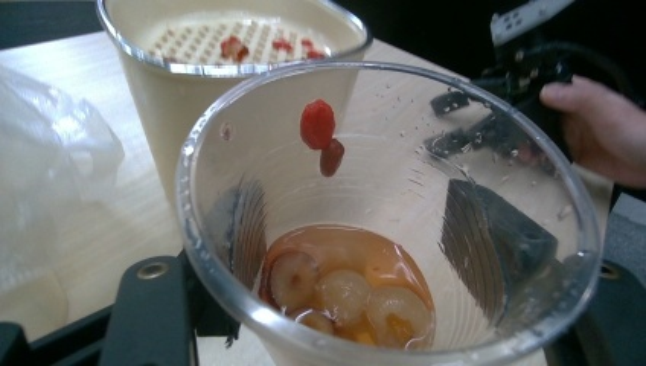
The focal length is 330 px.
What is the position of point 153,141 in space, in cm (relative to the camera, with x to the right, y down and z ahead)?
(-10.6, -2.6, 20.5)

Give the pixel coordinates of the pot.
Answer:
(229, 75)

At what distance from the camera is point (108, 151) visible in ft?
0.926

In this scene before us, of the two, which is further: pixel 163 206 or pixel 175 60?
pixel 163 206

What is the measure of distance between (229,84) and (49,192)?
190 millimetres

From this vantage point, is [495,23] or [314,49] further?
[495,23]

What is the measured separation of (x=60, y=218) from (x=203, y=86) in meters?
0.168

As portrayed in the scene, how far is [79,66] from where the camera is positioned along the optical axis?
1.217 feet

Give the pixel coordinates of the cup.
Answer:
[381,221]

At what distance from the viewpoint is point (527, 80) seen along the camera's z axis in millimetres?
284

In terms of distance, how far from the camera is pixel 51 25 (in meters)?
0.919

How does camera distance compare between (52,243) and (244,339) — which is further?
(52,243)

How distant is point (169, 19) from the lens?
0.233 meters

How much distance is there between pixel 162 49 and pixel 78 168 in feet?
0.403

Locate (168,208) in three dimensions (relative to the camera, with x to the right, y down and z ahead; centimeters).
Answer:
(-11.7, 1.9, 25.0)

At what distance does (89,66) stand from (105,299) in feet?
0.990

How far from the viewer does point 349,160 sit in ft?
0.484

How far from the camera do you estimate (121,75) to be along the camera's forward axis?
1.210 ft

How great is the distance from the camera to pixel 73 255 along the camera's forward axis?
0.701ft
